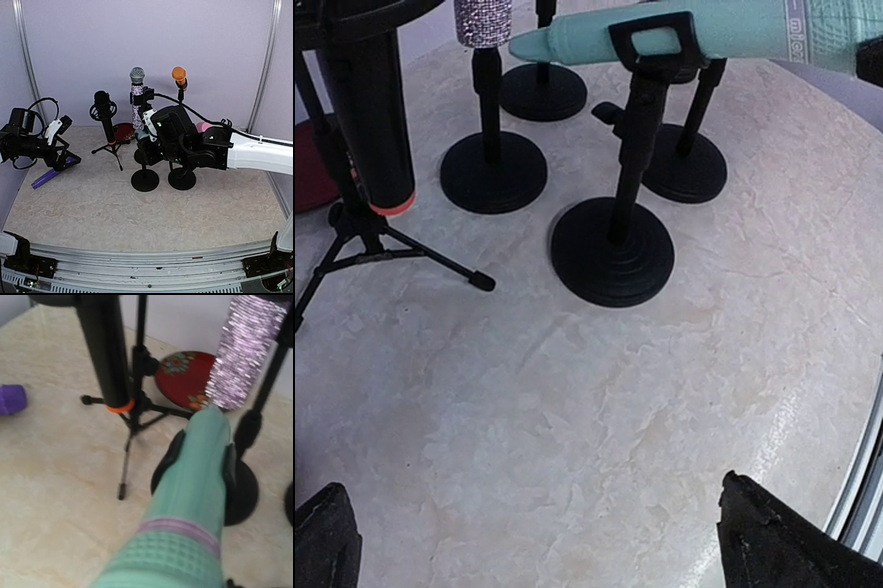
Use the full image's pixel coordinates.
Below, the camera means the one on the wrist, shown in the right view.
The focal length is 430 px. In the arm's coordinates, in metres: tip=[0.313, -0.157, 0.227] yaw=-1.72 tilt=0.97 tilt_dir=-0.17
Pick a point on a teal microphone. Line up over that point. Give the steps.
Teal microphone: at (716, 29)
Spot straight below the gripper: (530, 514)
Offset right in the picture ≈ 0.089 m
Offset up in the picture ≈ 0.188 m
Picture right, in the arm's axes = (cos(yaw), sin(yaw)) = (cos(-1.72), sin(-1.72)) = (-0.149, -0.989)
Picture up, in the arm's axes = (-sin(yaw), cos(yaw)) = (0.989, -0.149)
Move = offset right · picture right + offset up · picture up = 0.089 · (-0.149, -0.989) + 0.188 · (0.989, -0.149) = (0.173, -0.116) m
Goal = tip + move = (0.313, -0.157) + (0.173, -0.116) = (0.486, -0.273) m
Distance to move = √(0.173² + (-0.116)²) = 0.208 m
Lined up before the move (within 0.02 m)? 0.208 ≥ 0.02, so no
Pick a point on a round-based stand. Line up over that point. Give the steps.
Round-based stand: at (614, 251)
Spot straight below the gripper: (530, 514)
Offset right in the picture ≈ 0.075 m
Offset up in the picture ≈ 0.212 m
Picture right, in the arm's axes = (cos(yaw), sin(yaw)) = (cos(-1.72), sin(-1.72)) = (-0.149, -0.989)
Picture up, in the arm's axes = (-sin(yaw), cos(yaw)) = (0.989, -0.149)
Move = offset right · picture right + offset up · picture up = 0.075 · (-0.149, -0.989) + 0.212 · (0.989, -0.149) = (0.198, -0.106) m
Goal = tip + move = (0.313, -0.157) + (0.198, -0.106) = (0.511, -0.263) m
Distance to move = √(0.198² + (-0.106)²) = 0.225 m
Lined up before the move (within 0.02 m)? 0.225 ≥ 0.02, so no
